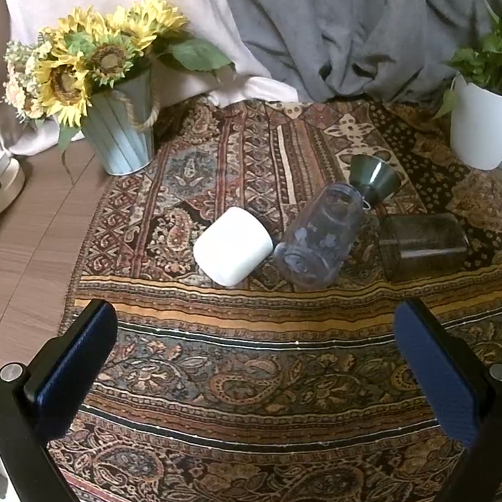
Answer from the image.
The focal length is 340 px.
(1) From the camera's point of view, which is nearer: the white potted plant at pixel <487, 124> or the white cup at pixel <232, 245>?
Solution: The white cup.
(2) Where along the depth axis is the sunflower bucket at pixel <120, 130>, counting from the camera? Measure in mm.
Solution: 468 mm.
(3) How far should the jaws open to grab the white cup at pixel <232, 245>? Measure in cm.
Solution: 8.0 cm.
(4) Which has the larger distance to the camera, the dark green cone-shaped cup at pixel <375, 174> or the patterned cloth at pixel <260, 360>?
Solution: The dark green cone-shaped cup.
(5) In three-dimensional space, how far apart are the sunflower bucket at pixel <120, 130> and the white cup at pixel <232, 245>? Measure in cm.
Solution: 26.8 cm.
